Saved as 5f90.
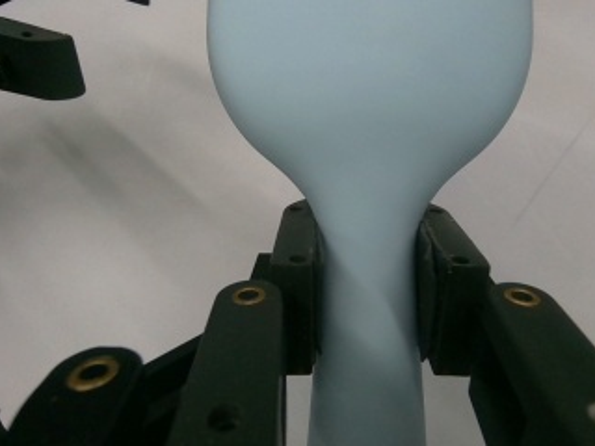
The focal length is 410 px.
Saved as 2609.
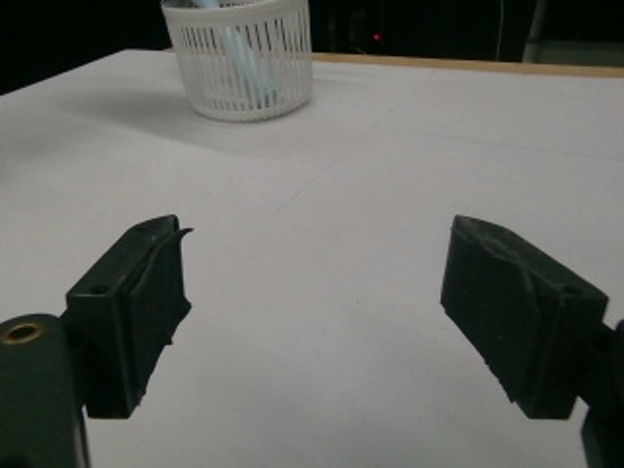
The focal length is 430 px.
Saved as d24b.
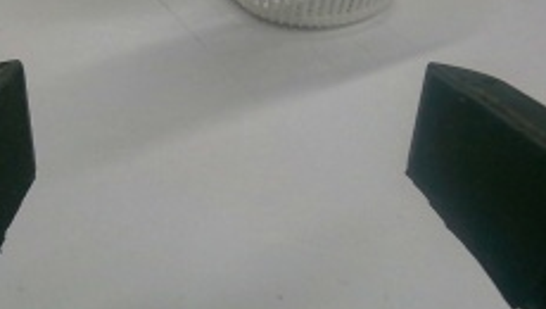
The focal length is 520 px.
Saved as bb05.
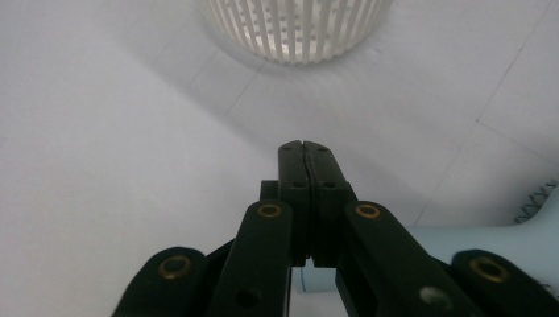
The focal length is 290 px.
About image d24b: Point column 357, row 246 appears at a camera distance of 23.5 cm.
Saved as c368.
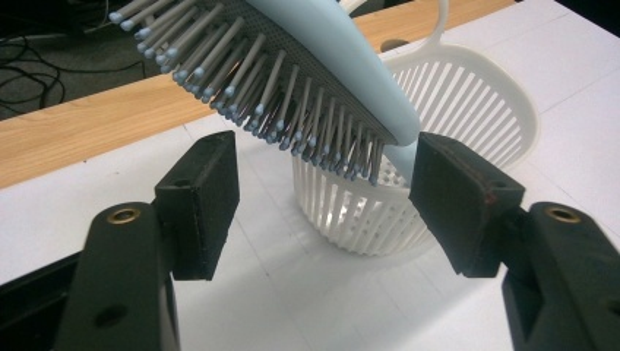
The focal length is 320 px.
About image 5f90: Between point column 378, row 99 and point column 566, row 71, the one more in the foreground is point column 378, row 99.
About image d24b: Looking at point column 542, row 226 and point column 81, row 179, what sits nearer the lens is point column 542, row 226.
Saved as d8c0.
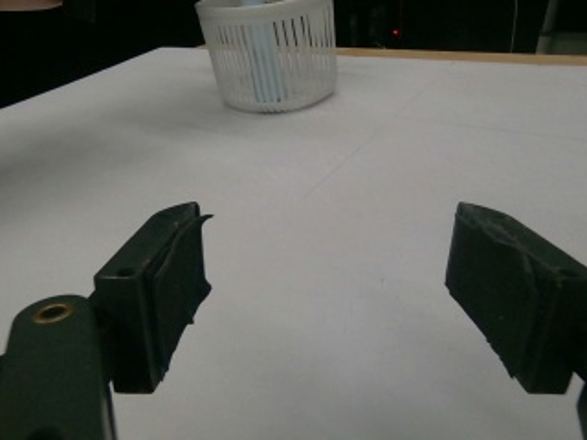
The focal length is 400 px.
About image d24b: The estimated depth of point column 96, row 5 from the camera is 33.9 cm.
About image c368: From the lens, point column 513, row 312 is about 7.2 cm away.
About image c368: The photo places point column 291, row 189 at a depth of 24.5 cm.
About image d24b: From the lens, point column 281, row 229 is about 23.6 cm away.
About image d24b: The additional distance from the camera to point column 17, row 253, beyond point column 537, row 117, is 11.7 cm.
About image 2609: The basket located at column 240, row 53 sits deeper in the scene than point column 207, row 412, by 17.2 cm.
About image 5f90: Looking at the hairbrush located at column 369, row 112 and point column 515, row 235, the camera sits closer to the hairbrush located at column 369, row 112.
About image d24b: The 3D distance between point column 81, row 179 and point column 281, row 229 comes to 9.6 cm.
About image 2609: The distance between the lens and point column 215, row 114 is 37.4 cm.
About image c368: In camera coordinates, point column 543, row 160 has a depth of 28.2 cm.
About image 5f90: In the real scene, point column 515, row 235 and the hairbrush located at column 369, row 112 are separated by 14.6 cm, point to point.
